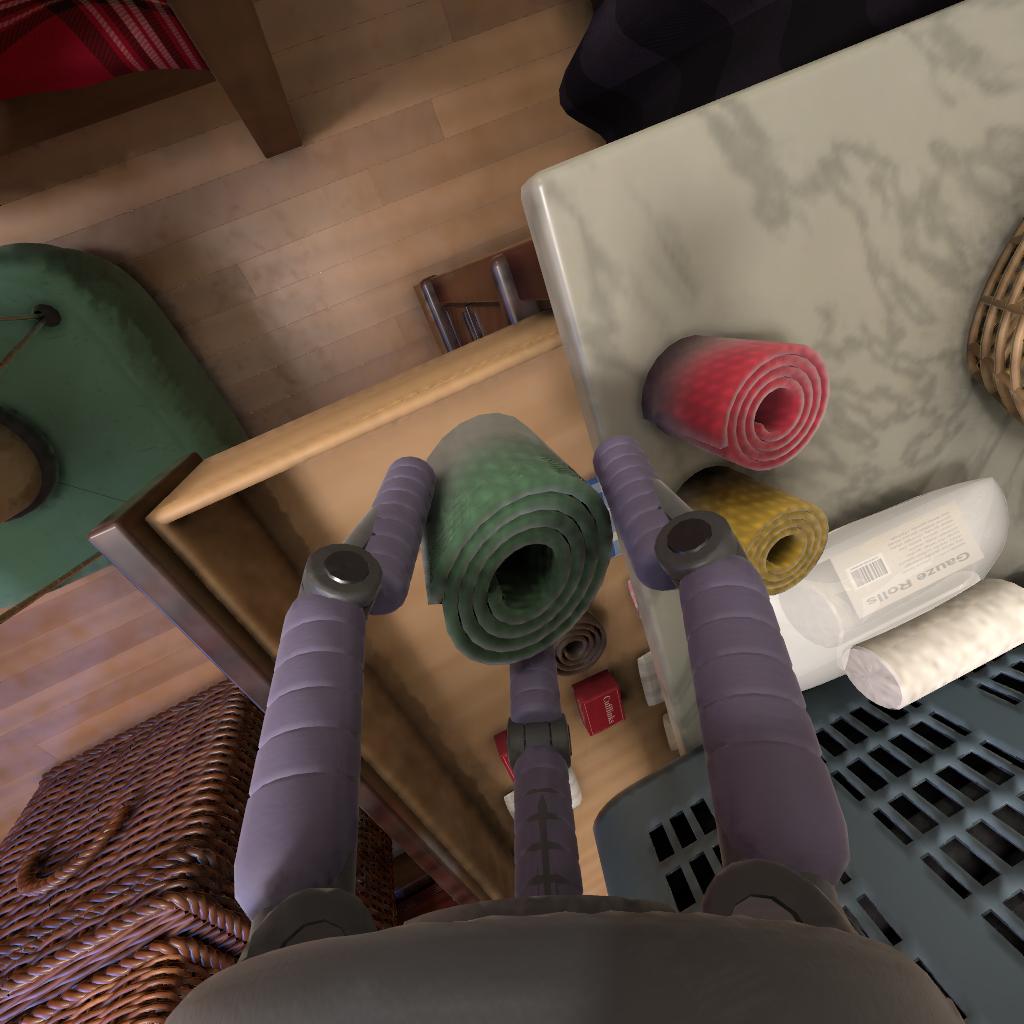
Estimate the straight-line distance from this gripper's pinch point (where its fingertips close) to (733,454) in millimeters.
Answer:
120

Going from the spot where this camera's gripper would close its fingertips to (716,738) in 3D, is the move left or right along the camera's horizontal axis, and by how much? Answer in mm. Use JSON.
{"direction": "right", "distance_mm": 24}

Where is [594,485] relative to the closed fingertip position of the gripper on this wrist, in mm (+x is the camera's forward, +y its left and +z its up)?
(307, -77, 32)

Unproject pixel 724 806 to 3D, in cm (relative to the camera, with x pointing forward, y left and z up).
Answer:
(5.4, -2.5, -3.5)

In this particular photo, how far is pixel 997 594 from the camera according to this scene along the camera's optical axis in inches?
10.90

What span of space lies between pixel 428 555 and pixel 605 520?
0.146 ft

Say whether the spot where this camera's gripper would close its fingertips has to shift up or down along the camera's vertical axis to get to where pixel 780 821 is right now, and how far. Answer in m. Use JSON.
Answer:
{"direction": "down", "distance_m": 0.027}

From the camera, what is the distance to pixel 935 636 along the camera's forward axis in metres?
0.27

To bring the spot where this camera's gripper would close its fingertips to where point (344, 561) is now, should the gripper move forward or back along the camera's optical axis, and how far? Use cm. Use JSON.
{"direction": "back", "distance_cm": 4.6}

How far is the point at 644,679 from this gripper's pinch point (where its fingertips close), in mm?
523

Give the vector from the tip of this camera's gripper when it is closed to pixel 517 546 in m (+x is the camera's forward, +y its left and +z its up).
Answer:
(-0.025, 0.001, -0.001)

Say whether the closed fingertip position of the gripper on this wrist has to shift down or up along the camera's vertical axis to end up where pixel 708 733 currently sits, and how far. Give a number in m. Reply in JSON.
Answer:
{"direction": "down", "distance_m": 0.023}

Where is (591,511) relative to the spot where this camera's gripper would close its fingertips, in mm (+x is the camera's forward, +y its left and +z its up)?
(-23, -16, 7)

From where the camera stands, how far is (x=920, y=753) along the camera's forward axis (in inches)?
13.37

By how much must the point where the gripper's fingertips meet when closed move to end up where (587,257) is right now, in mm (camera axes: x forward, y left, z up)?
(74, -32, 122)

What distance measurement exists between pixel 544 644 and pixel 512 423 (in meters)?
0.07

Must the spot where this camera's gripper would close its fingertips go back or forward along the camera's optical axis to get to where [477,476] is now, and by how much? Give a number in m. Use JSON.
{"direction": "back", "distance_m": 0.020}

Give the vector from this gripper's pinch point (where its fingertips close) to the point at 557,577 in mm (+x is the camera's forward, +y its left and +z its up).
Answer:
(-17, -9, -10)

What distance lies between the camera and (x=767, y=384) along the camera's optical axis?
0.19 m

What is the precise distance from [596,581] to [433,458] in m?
0.07
